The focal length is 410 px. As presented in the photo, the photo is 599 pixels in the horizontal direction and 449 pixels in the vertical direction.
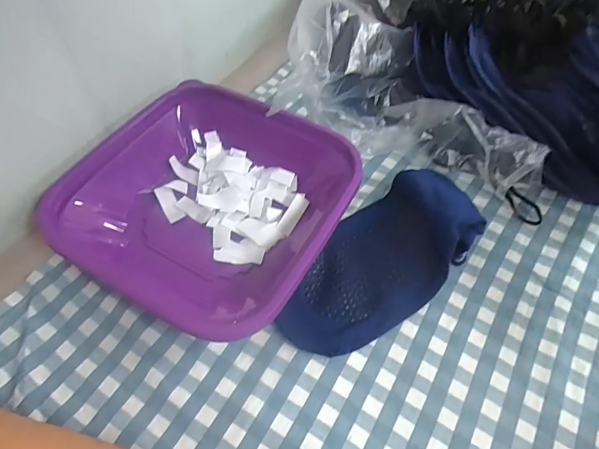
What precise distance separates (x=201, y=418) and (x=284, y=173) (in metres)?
0.184

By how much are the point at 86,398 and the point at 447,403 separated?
0.717ft

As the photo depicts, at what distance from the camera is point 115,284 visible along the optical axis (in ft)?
0.937

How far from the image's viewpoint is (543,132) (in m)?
0.311

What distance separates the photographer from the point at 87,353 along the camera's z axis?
26.3cm

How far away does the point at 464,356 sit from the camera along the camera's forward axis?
25.9 cm

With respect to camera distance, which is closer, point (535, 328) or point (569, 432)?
point (569, 432)

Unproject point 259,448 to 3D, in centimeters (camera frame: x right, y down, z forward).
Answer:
(-2.3, 12.7, 23.1)

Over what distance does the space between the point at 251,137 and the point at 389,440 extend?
0.809ft

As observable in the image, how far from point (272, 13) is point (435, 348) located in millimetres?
379

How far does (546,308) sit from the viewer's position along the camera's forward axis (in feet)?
0.905

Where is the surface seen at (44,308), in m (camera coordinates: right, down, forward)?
(-0.175, 0.058, 0.280)

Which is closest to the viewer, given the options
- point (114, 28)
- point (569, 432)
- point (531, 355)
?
point (569, 432)

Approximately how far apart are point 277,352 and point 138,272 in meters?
0.117

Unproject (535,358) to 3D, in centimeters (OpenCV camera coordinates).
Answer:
(14.9, 8.5, 25.8)

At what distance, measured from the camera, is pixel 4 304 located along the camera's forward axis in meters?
0.280

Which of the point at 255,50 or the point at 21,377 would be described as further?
the point at 255,50

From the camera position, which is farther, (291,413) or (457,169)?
(457,169)

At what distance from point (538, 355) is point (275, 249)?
18.6cm

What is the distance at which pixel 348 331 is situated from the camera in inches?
10.54

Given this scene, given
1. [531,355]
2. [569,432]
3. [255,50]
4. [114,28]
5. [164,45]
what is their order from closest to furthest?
1. [569,432]
2. [531,355]
3. [114,28]
4. [164,45]
5. [255,50]

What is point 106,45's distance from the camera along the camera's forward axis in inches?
12.16

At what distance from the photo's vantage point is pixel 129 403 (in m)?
0.246
